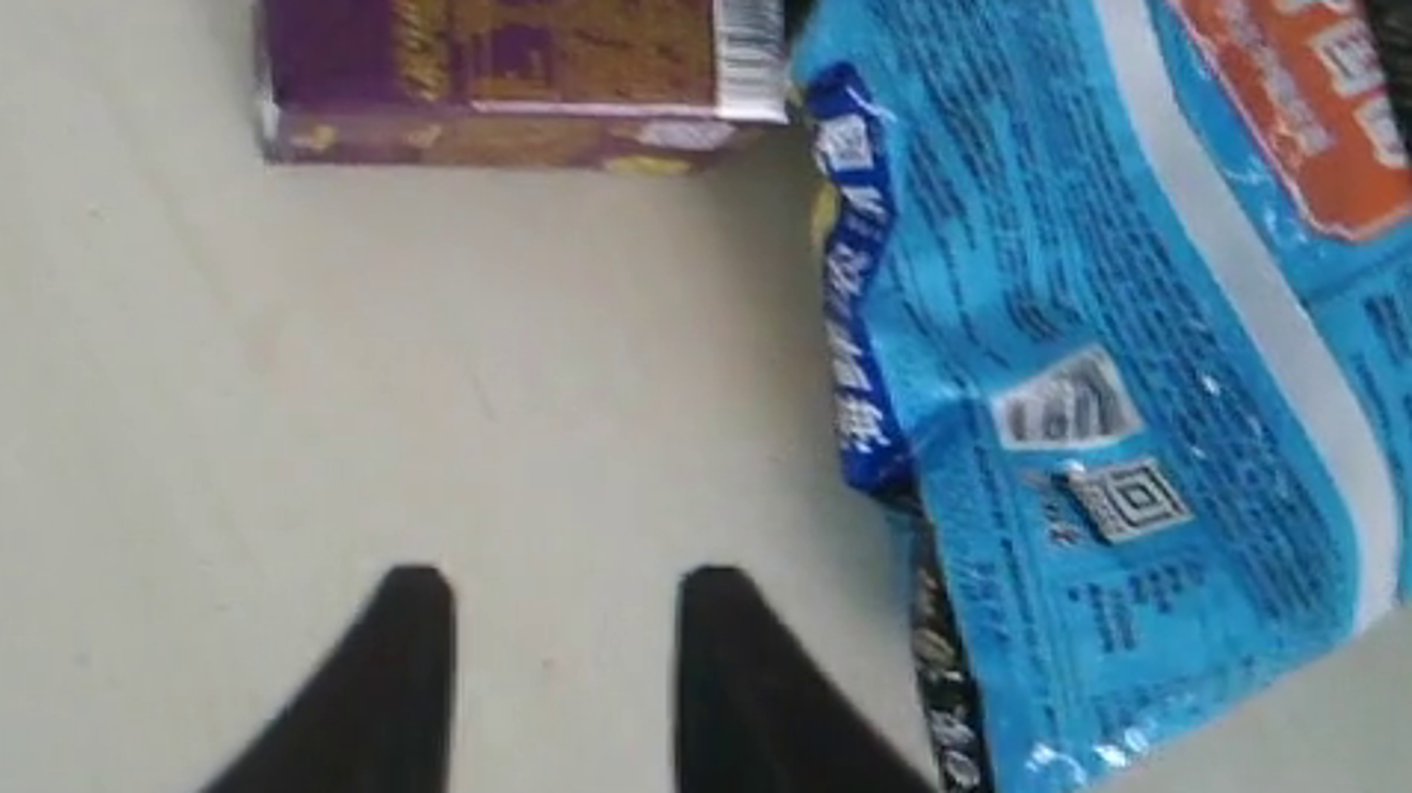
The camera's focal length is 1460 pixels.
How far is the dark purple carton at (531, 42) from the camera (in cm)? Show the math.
True size ≈ 8.6 cm
Edges: (258, 34), (782, 50)
Size in the image = √((782 − 258)² + (50 − 34)²) = 524 px
Depth = focal length × true size ÷ size in the image = 1460 × 8.6 ÷ 524 = 24.0 cm
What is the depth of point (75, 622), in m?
0.110
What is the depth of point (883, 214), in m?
0.247
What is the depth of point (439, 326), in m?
0.277
